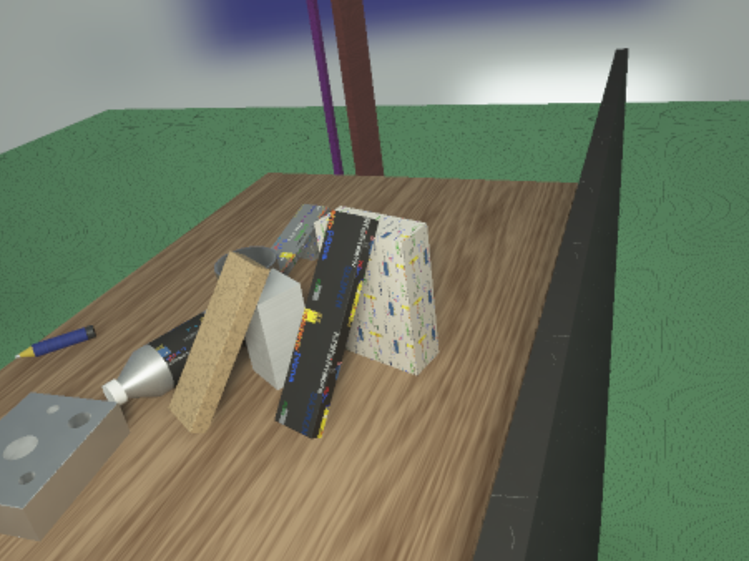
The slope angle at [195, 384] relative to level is 52 deg.
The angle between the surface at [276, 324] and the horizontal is 90 deg.
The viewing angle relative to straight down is 60 deg.
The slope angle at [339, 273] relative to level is 53 deg.
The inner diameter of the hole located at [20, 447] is 33mm.
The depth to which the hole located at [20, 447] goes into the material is 13mm.
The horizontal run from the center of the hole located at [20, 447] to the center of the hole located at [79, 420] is 58mm.
